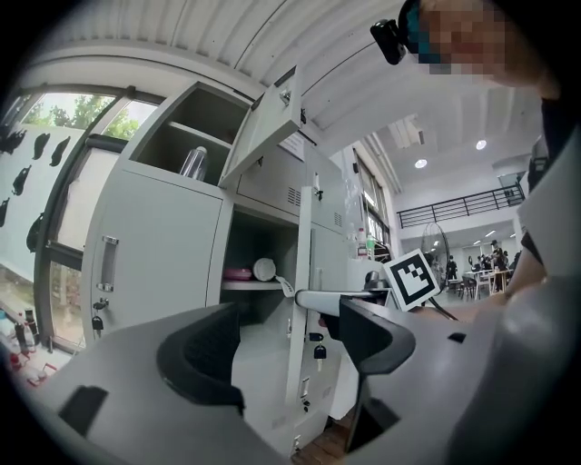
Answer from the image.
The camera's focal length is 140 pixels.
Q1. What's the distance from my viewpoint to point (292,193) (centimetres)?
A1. About 49.3 cm.

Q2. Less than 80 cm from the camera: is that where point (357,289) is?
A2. Yes

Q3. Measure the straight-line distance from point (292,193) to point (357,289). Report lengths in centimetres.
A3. Close to 56.8 cm.

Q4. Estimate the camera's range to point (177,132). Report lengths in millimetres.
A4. I'd estimate 310 mm.

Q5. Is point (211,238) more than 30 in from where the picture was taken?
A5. No

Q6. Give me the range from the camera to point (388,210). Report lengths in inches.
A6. Maybe 195.9 in.

